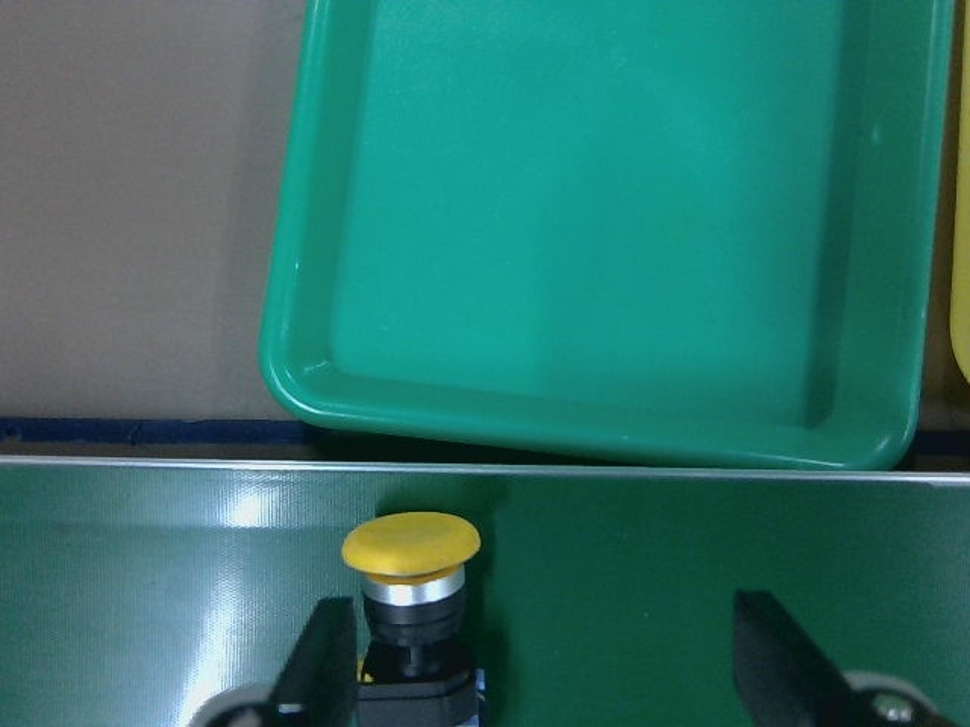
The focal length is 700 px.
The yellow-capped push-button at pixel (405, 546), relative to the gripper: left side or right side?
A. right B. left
B. left

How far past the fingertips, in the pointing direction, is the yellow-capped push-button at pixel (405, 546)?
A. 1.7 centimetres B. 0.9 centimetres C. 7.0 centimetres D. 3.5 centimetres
D. 3.5 centimetres

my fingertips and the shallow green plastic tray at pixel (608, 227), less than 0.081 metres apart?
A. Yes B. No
B. No

